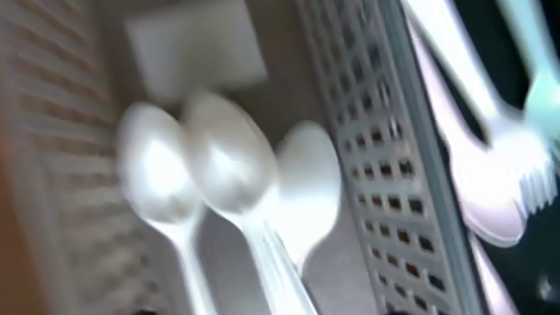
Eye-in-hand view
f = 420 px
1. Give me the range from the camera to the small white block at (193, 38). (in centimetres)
Roughly 21 centimetres.
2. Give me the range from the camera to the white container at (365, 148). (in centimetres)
Roughly 17 centimetres.
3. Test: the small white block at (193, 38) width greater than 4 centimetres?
yes
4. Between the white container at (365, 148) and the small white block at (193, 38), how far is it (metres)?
Best guess: 0.11 metres.
